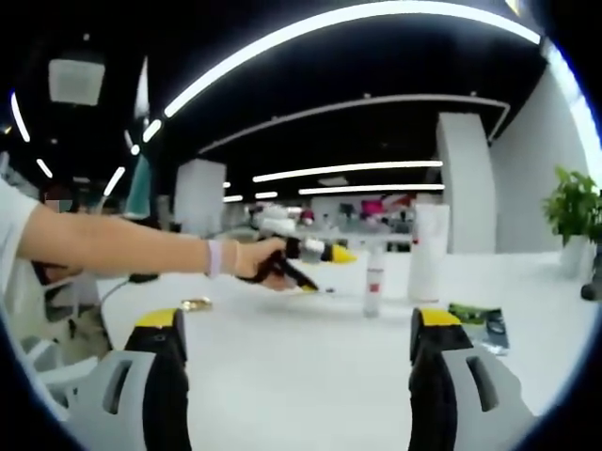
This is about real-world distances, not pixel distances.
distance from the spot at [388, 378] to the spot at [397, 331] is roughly 111 mm
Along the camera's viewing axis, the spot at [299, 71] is 2091 mm out.
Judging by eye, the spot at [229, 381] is 145 mm from the camera.
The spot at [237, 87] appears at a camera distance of 2416 mm.
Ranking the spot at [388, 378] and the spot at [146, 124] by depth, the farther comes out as the spot at [146, 124].
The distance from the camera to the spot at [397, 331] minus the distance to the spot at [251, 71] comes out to -1846 mm.
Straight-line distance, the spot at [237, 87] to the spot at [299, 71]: 1000 mm.
